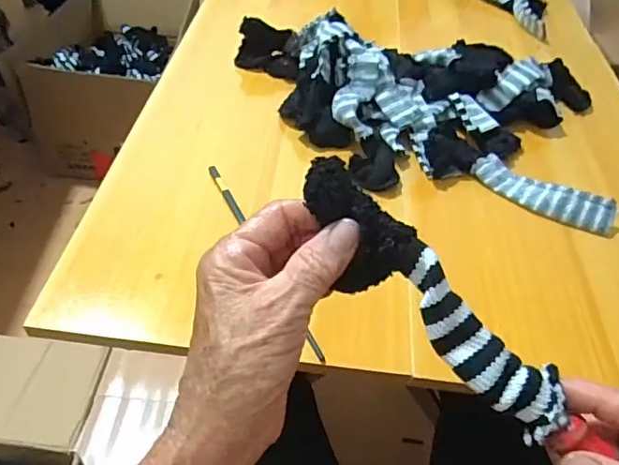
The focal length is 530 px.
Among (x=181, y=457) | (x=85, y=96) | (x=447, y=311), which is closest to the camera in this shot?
(x=181, y=457)

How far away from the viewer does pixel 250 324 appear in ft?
0.768

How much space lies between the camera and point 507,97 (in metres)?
0.621

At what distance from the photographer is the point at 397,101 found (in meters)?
0.589

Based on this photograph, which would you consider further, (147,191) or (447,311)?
(147,191)

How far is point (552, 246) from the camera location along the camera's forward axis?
19.87 inches

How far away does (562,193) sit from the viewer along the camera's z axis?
1.723 ft

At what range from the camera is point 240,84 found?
0.655 m

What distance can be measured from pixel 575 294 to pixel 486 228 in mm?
98

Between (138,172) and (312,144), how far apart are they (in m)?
0.186

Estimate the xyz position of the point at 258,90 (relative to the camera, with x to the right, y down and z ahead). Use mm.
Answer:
(-62, -173, 651)

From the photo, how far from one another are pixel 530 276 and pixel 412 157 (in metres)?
0.180

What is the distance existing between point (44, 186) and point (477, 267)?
1097 millimetres

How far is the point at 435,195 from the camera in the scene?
547 mm

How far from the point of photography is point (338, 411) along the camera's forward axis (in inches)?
35.36

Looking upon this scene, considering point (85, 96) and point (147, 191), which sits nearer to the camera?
point (147, 191)

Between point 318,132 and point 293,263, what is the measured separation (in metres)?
0.337

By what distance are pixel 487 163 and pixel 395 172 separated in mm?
97

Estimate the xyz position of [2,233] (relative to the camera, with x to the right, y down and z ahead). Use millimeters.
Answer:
(-654, 3, 1130)

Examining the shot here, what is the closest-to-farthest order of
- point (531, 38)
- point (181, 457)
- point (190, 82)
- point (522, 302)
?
point (181, 457) < point (522, 302) < point (190, 82) < point (531, 38)

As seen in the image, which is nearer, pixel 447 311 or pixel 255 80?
pixel 447 311

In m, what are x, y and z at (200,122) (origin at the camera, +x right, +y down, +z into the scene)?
(-0.121, -0.123, 0.594)

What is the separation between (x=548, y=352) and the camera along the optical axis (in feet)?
1.399
